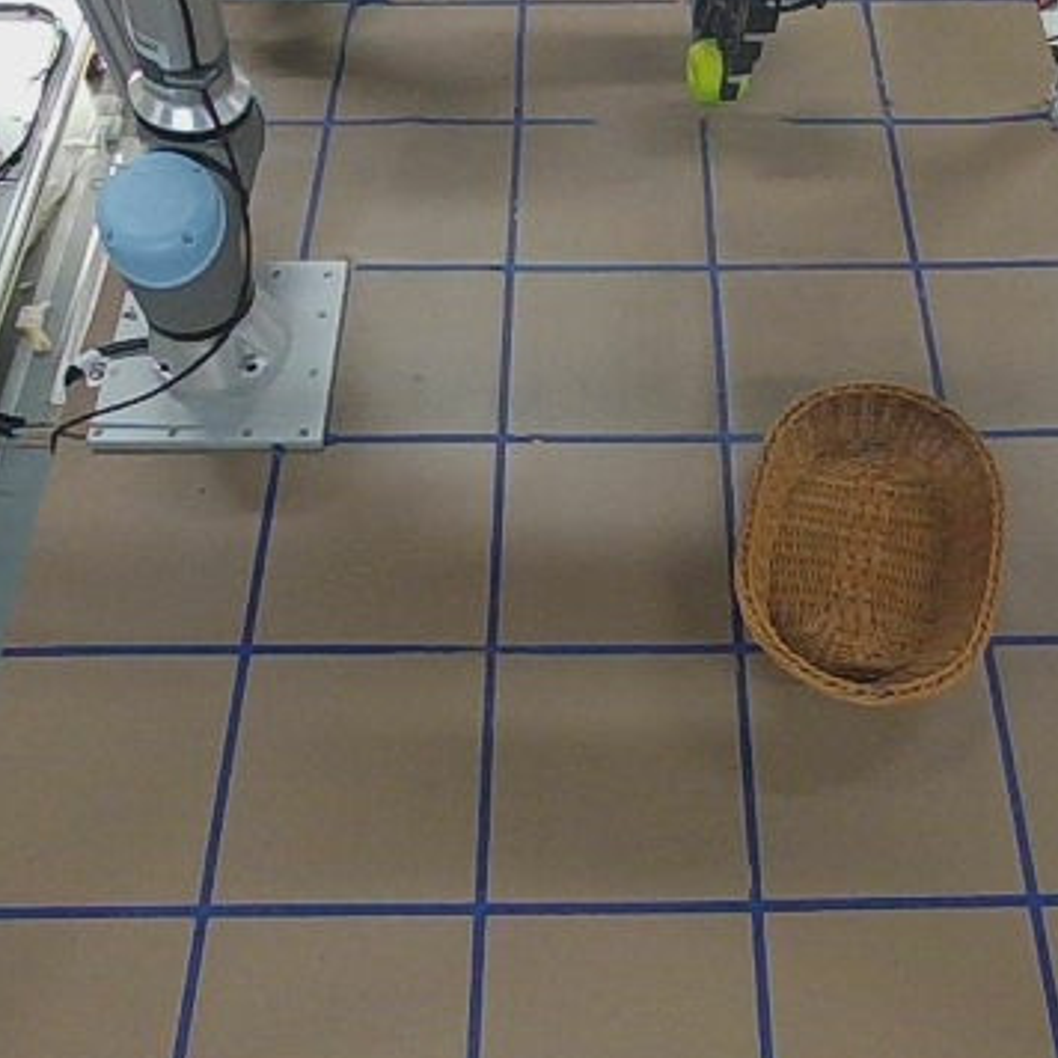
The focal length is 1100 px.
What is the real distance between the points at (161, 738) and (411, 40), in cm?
98.3
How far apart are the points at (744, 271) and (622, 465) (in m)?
0.304
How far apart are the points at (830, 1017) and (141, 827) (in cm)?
62.1
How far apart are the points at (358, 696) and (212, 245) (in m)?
0.451
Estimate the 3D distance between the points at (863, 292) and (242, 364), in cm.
70.3
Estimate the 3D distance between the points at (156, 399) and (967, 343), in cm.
90.0
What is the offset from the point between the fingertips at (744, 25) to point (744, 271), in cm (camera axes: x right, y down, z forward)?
3.7, 16.7, 29.3
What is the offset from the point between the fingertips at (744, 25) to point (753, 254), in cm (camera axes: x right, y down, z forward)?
4.9, 14.3, 30.6
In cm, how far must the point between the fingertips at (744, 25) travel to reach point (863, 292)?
37.8
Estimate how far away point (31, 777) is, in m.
1.004
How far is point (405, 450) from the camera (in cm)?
117.7
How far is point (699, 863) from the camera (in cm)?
96.3
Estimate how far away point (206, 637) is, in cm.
107.2
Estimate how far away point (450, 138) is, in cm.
140.1
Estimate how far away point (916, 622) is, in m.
1.059
